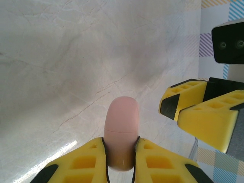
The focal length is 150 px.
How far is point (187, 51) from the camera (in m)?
0.40
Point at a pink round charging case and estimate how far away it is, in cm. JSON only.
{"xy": [121, 125], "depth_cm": 8.2}
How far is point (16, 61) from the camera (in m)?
0.09
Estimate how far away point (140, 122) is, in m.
0.23
